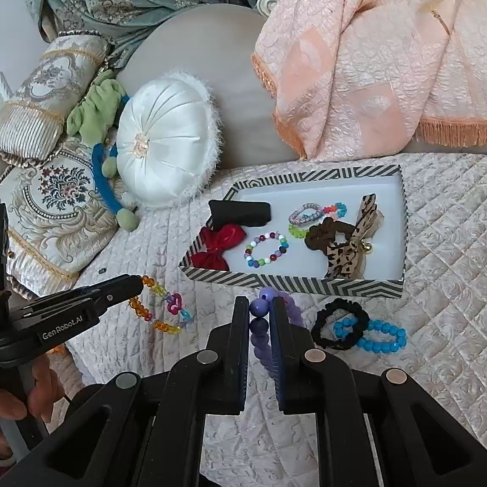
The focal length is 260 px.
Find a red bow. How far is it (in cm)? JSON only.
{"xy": [230, 234], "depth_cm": 44.2}
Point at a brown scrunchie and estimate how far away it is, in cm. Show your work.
Location: (320, 234)
Edges: (308, 247), (344, 222)
Span in pixels = sqrt((344 - 308)**2 + (247 - 222)**2) = 44 px
Real span ~ 6.2 cm
Depth = focal length * real span / span in pixels = 260 * 6.2 / 44 = 36.6 cm
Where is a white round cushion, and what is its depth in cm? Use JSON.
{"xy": [166, 137], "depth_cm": 58.8}
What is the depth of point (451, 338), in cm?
19.5
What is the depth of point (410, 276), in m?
0.27
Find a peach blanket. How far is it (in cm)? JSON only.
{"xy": [351, 91], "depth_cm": 42.6}
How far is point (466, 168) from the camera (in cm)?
34.0
